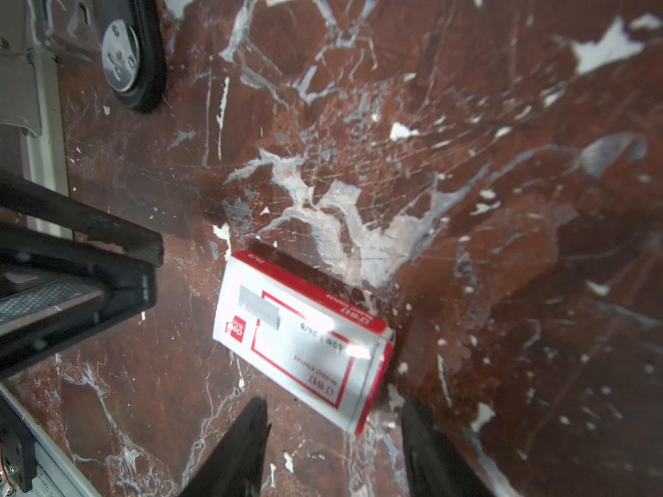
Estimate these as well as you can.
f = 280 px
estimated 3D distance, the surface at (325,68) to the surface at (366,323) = 8.5 cm.
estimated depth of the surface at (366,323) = 9.5 cm.
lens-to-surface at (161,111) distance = 14.1 cm.
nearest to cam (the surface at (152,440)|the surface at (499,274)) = The surface at (499,274).
